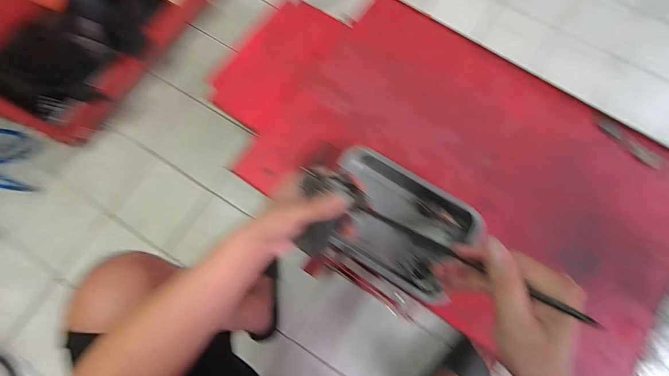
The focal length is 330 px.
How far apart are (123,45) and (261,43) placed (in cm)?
41.5

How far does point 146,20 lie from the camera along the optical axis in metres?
0.931

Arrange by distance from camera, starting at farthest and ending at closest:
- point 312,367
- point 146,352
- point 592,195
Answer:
point 312,367 → point 592,195 → point 146,352

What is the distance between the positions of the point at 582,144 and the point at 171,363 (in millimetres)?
850

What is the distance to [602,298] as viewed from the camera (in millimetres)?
746

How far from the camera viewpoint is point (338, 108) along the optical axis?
806 millimetres

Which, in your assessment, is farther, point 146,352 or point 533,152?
point 533,152

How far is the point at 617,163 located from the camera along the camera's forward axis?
2.222ft

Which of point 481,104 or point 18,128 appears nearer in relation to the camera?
point 481,104

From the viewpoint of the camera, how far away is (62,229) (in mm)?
912

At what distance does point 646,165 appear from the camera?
657mm

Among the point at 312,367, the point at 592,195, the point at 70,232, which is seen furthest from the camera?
the point at 70,232

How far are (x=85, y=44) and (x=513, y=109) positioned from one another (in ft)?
3.794

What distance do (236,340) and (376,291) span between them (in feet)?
1.149

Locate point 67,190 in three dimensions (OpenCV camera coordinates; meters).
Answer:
(-0.743, 0.007, 0.928)

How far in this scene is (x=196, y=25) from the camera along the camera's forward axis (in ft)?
3.364

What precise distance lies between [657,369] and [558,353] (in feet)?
1.909

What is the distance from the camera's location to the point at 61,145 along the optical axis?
36.76 inches

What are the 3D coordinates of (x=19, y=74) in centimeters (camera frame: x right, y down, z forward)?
(-83.6, -30.2, 88.5)

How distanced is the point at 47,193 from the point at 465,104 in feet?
3.813

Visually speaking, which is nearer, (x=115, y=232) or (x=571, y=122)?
(x=571, y=122)

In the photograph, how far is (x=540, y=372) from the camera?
26.2cm

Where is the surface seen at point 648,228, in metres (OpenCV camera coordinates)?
(0.619, 0.080, 0.657)
